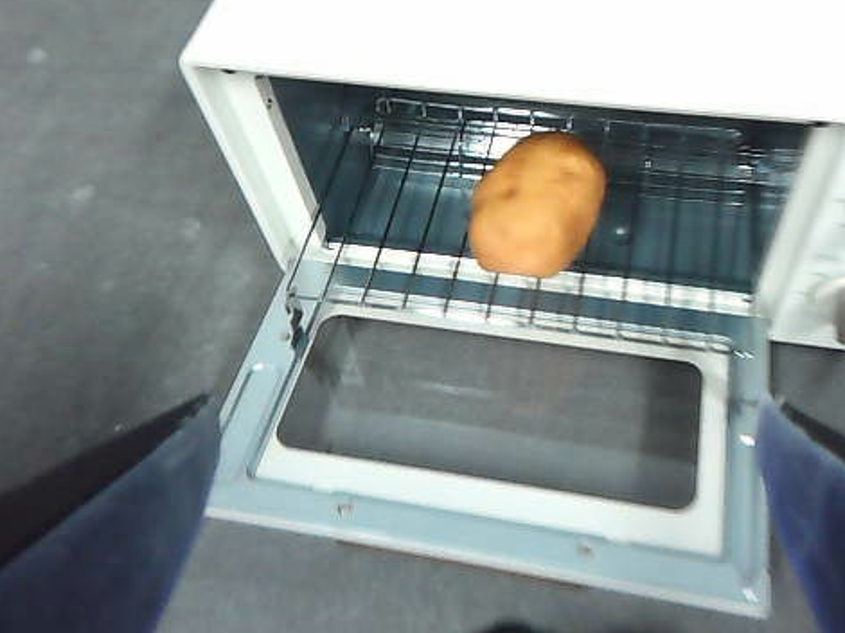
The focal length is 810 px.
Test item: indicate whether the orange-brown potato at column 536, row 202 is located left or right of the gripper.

Right.

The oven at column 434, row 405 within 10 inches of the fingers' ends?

No.

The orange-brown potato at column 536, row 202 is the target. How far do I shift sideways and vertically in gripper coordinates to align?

Right 1.8 centimetres, down 4.6 centimetres.

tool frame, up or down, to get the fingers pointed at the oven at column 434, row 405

Down.

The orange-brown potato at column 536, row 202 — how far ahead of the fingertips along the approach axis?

26.6 centimetres.

